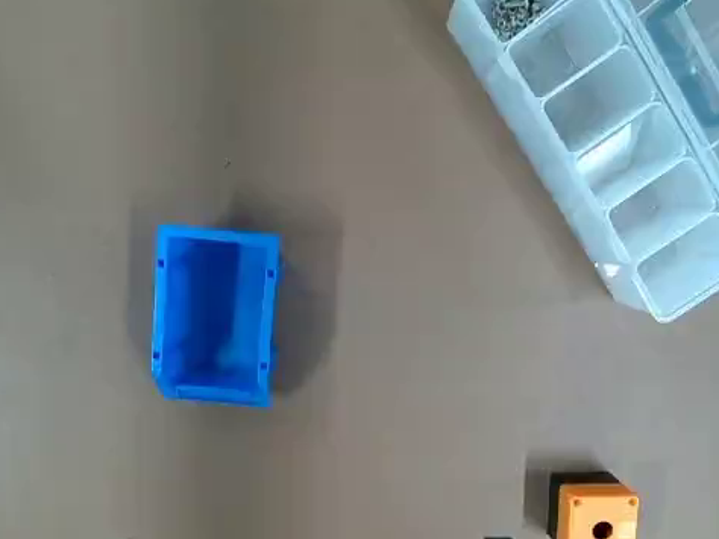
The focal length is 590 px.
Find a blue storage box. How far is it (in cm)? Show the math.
Location: (216, 277)
Edge pixels: (156, 311), (272, 319)
Size in pixels = √((272 − 156)² + (319 − 311)²) = 116 px
Real size ≈ 11.0 cm
Distance from the camera = focal length × real size / size in pixels = 590 × 11.0 / 116 = 55.9 cm
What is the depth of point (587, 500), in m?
0.600
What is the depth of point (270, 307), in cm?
55.2
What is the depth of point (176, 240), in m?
0.558
